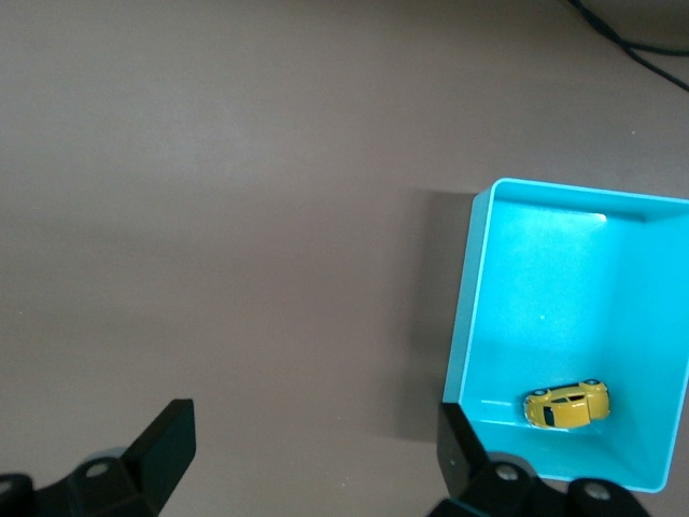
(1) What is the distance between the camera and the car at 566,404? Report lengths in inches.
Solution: ~20.3 in.
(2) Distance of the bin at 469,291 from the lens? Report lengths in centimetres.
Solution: ~47.3 cm.
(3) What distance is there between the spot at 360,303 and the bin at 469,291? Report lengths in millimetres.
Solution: ~144 mm.
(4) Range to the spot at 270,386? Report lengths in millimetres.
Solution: ~561 mm.
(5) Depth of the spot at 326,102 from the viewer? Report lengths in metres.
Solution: ~0.522 m.
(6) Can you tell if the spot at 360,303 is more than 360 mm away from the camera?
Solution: Yep.
